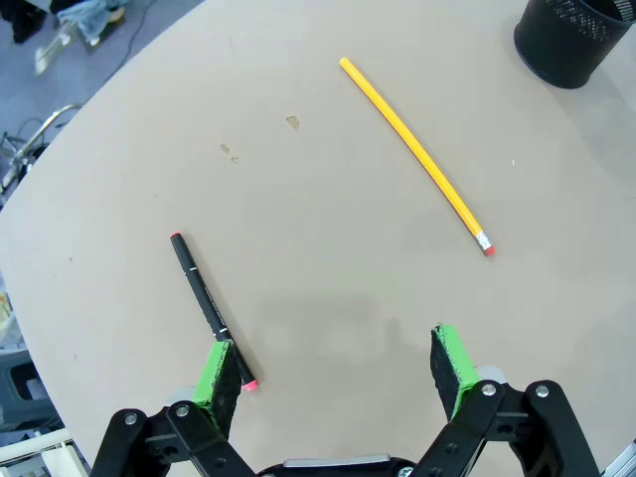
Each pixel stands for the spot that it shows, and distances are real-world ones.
The Euclidean distance from the spot at pixel (178, 215) to the spot at pixel (120, 452) measures 22.5 centimeters.
The z-distance from the camera to the spot at pixel (120, 452) is 7.4 centimeters.
When the spot at pixel (538, 334) and the spot at pixel (232, 122) are compared by distance to the camera, the closer is the spot at pixel (538, 334).
Seen from the camera, the spot at pixel (405, 72) lies at a depth of 25.8 centimeters.
Measured from the camera, the spot at pixel (178, 215) is 27.6 centimeters away.
